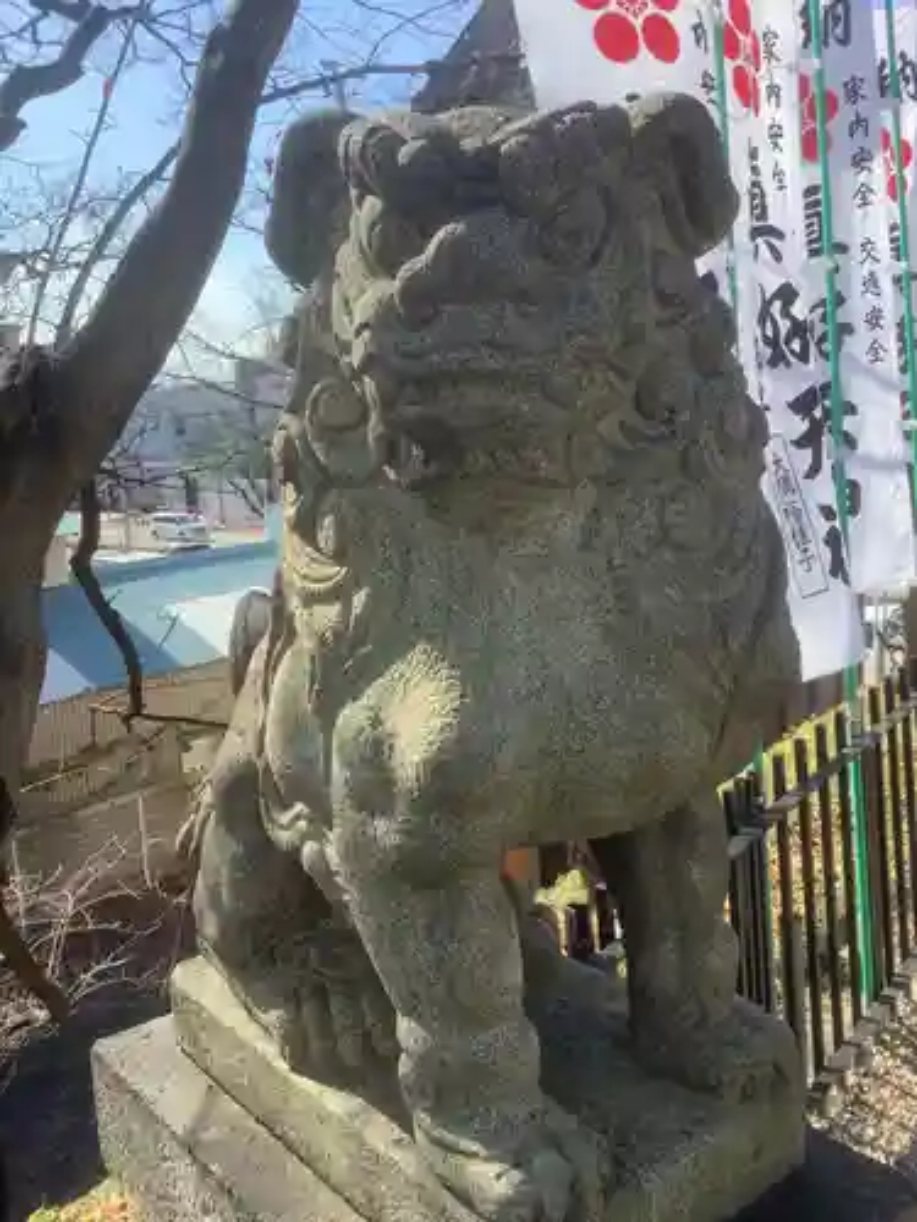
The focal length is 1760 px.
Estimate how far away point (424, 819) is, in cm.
126.8
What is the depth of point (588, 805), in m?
1.301
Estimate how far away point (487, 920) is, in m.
1.303
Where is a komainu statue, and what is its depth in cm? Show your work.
Position in the image: (497, 624)
Endpoints: (478, 1211), (526, 116)
Apparent span = √((526 - 478)² + (1211 - 116)²) = 1096 px
True span ≈ 80.0 cm
Depth = focal length × true span / apparent span = 1760 × 80.0 / 1096 = 128.5 cm
